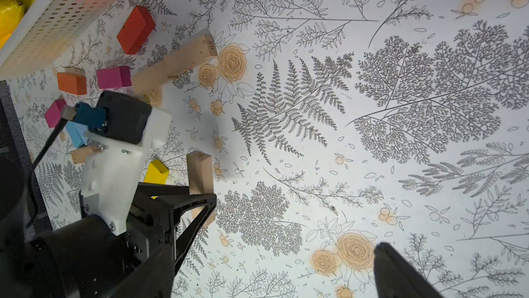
To grasp the red block @ (139, 25), the jaws have to slide left.
The red block @ (139, 25) appears at a camera distance of 33.1 cm.
